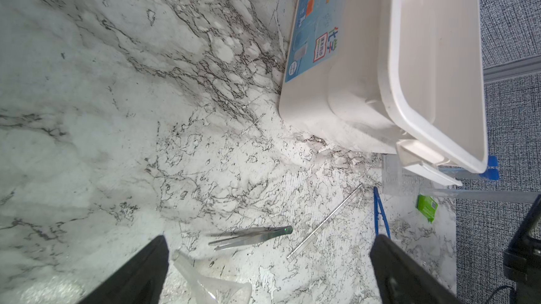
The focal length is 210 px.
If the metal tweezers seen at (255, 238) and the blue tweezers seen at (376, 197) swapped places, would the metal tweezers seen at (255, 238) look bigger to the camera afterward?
No.
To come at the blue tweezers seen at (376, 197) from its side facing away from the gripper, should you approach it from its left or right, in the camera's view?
Right.
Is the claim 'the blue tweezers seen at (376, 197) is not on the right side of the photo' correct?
No.
